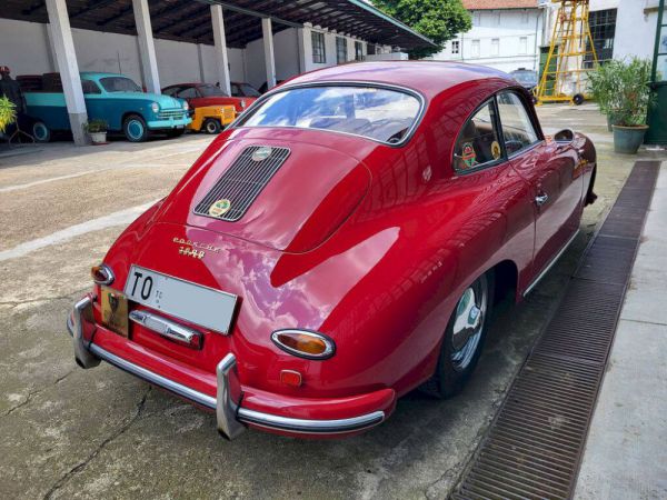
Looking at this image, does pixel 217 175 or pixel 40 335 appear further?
pixel 40 335

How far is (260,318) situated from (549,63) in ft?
90.9

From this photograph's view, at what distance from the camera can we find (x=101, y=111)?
13.4 metres

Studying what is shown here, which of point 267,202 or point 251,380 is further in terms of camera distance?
point 267,202

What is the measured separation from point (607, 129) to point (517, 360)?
11393 millimetres

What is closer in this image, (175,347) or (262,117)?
(175,347)

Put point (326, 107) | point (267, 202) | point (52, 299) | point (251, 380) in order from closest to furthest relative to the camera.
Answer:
1. point (251, 380)
2. point (267, 202)
3. point (326, 107)
4. point (52, 299)

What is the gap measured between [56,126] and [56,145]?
1.73 feet

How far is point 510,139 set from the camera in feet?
10.2

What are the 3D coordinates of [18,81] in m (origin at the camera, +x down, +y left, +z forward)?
(-4.51, 8.44, 13.62)

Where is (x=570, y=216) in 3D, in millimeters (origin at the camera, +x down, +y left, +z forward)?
(-248, -1738, 3723)

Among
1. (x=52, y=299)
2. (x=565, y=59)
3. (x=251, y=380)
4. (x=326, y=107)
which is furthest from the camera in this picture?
(x=565, y=59)

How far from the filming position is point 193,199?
7.92 ft

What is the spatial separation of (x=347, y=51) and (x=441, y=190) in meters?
29.1

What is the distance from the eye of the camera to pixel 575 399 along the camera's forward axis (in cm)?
246

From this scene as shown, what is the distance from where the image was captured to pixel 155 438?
2250 mm

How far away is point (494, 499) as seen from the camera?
1911mm

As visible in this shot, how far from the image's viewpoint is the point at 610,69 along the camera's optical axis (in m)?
8.77

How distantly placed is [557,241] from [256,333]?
2.44m

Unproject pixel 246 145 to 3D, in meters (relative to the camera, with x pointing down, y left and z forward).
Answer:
(-0.54, 0.45, 2.62)

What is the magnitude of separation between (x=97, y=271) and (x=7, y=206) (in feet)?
17.8

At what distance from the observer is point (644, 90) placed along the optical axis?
8492 mm

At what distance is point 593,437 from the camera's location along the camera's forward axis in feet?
7.11
